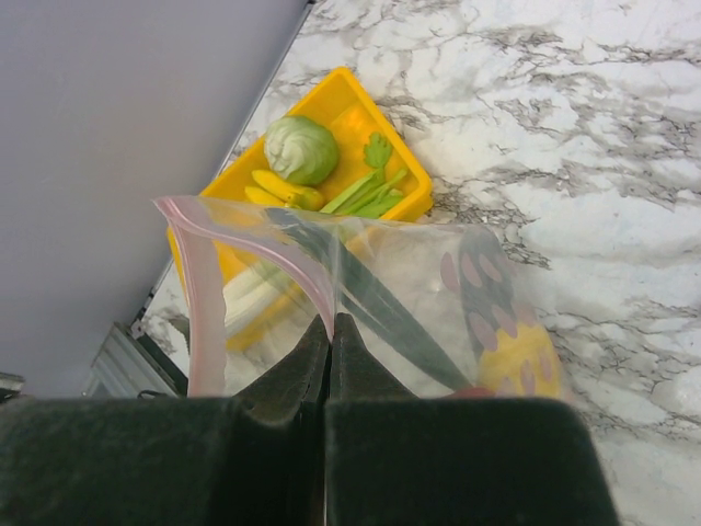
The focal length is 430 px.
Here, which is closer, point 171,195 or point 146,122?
point 146,122

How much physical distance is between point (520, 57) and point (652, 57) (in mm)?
138

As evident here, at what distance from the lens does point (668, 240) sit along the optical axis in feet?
1.32

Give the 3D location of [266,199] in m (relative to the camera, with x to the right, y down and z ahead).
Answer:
(-0.125, -0.094, 0.623)

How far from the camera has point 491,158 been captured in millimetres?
510

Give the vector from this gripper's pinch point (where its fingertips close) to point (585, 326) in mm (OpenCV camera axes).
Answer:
(233, 40, 268)

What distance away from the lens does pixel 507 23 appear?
54.7 centimetres

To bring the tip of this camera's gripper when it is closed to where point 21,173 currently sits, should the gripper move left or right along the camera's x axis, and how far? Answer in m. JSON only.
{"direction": "left", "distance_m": 0.448}

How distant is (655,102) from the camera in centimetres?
43.8

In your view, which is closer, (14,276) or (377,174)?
(377,174)

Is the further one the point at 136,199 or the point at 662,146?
the point at 136,199

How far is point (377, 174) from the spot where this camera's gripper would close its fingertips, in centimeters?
43.0

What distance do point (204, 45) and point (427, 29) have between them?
0.36 meters

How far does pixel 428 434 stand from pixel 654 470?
0.45 meters

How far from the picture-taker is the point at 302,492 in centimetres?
6.4

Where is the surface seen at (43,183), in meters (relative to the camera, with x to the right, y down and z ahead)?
(-0.442, -0.116, 0.605)

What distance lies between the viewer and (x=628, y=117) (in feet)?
1.47

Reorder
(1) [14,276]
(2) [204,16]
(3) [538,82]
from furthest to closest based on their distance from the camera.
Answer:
(2) [204,16] > (1) [14,276] > (3) [538,82]

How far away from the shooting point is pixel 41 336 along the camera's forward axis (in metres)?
0.69

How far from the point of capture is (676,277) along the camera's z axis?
15.40 inches

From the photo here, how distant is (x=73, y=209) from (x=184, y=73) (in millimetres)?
274

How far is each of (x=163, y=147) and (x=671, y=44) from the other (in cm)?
70.2

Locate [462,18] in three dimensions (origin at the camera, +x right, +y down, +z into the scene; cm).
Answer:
(15.0, -33.8, 58.4)

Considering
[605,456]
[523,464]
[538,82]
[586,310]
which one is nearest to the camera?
[523,464]

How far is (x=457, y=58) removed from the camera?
1.873ft

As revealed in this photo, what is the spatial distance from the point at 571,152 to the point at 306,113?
35.1 cm

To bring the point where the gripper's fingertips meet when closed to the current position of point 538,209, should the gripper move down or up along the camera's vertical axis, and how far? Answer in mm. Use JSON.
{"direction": "up", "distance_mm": 80}
